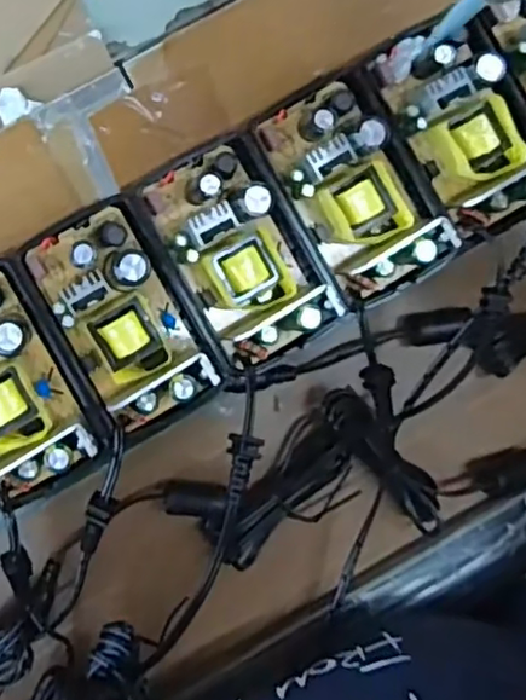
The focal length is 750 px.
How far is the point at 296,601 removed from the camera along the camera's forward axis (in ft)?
1.18

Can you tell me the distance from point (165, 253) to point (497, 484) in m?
0.18

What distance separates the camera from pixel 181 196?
0.27m

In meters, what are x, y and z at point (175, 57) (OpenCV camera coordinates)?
(-0.033, -0.111, 0.270)

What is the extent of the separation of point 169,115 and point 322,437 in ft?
0.50

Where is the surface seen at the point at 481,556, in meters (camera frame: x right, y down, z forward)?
(0.089, 0.086, 0.360)

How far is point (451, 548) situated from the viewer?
0.36 metres

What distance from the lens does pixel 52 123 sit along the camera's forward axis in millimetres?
265

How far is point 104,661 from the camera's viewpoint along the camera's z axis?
28.8 centimetres

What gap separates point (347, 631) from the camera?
0.35 m

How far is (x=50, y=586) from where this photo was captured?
1.066ft

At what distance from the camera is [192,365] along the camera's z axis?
0.26 m

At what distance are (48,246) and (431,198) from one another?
0.471 feet

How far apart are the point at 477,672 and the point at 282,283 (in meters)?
0.15

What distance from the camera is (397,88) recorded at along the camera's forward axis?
0.29m

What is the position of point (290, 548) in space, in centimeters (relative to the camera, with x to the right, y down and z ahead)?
(0.9, 8.7, 36.1)
